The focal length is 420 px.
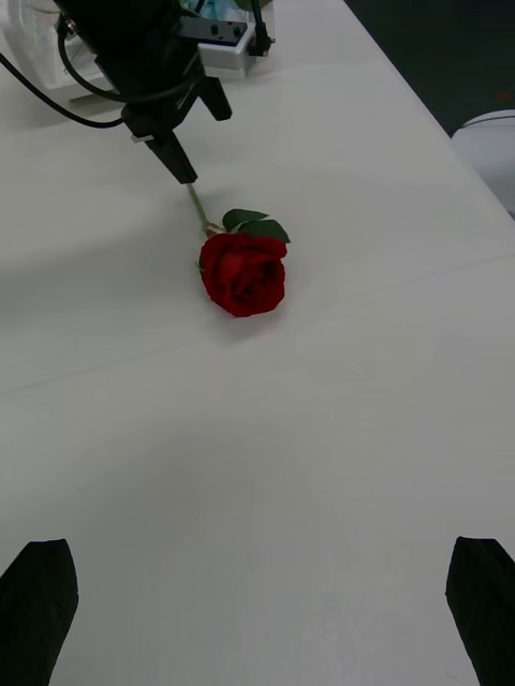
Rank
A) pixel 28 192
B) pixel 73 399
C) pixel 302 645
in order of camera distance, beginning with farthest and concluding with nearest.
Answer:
pixel 28 192 > pixel 73 399 > pixel 302 645

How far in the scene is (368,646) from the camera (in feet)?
1.001

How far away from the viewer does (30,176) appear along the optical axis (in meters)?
0.569

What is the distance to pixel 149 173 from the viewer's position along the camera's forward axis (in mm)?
553

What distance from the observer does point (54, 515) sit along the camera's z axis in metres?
0.364

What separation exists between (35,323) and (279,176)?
33.9cm

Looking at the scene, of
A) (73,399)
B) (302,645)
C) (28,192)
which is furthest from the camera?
(28,192)

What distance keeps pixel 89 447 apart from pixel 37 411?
0.070 meters

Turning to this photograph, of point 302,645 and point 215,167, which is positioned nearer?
point 302,645

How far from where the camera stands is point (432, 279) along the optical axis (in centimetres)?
44.5

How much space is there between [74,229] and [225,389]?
290 millimetres

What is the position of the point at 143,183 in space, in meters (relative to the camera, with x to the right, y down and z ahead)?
(-0.141, -0.208, 0.544)

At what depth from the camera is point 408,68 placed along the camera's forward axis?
1.875 meters

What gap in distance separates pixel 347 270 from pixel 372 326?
73mm

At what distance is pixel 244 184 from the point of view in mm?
530

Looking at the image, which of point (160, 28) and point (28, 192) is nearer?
point (160, 28)

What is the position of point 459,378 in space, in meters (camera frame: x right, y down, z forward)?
(0.195, 0.032, 0.393)

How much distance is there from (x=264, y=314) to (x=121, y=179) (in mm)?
285

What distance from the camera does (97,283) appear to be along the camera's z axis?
47.6 centimetres

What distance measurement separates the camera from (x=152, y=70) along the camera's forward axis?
0.354 m

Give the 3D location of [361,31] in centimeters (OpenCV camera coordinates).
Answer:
(17.6, -50.5, 67.2)

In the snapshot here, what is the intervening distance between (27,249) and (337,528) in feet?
1.525

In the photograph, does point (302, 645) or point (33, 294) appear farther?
point (33, 294)
